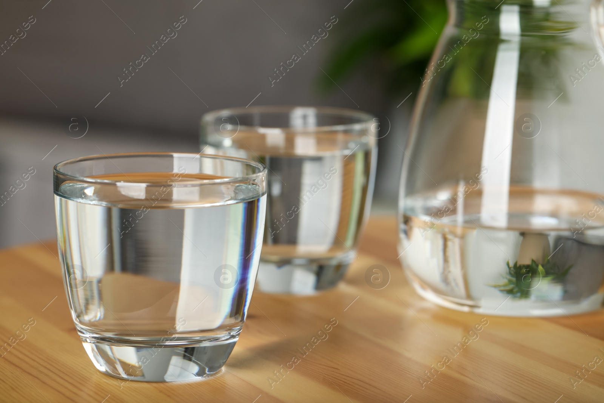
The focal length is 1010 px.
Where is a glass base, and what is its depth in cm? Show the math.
Pixel: (159, 360)
Edges: (90, 357), (226, 359)
Apparent size = √((226 − 90)² + (359 − 357)²) = 136 px
Real size ≈ 5.5 cm
Distance from the camera = focal length × real size ÷ apparent size = 1010 × 5.5 ÷ 136 = 40.8 cm
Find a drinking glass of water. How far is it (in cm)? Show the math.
Pixel: (159, 258)
Edges: (157, 379), (162, 153)
Apparent size = √((162 − 157)² + (379 − 153)²) = 226 px
Real size ≈ 8.9 cm
Distance from the camera = focal length × real size ÷ apparent size = 1010 × 8.9 ÷ 226 = 39.8 cm
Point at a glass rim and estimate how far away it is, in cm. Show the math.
Pixel: (159, 153)
Edges: (53, 168), (266, 170)
Apparent size = √((266 − 53)² + (170 − 168)²) = 213 px
Real size ≈ 8.6 cm
Distance from the camera = focal length × real size ÷ apparent size = 1010 × 8.6 ÷ 213 = 40.8 cm
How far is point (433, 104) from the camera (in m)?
0.518
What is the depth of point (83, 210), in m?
0.393
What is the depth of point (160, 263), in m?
0.390
